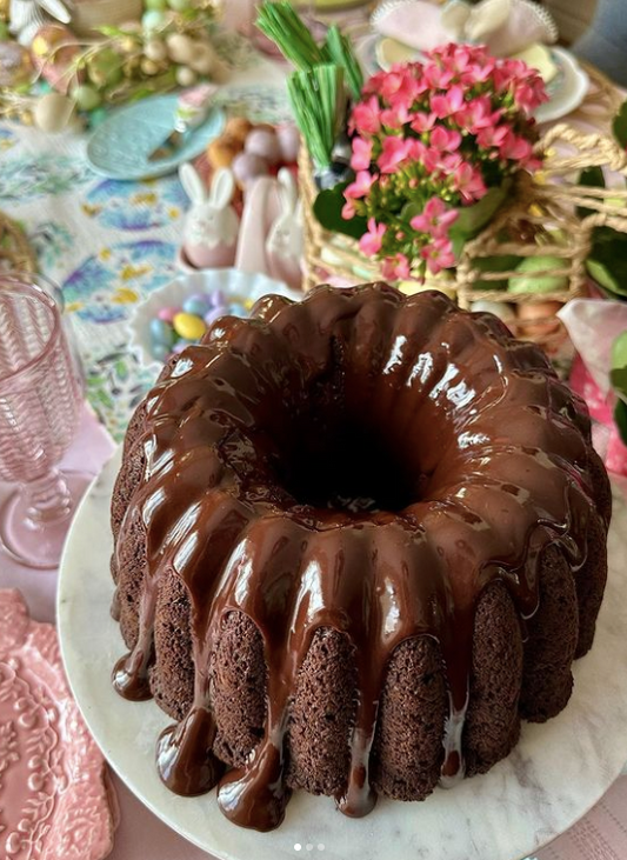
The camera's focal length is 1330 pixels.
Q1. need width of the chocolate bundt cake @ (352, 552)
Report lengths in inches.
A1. 10.4

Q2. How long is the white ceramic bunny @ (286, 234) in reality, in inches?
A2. 3.1

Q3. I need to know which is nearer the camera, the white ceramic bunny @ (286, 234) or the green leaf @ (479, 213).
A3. green leaf

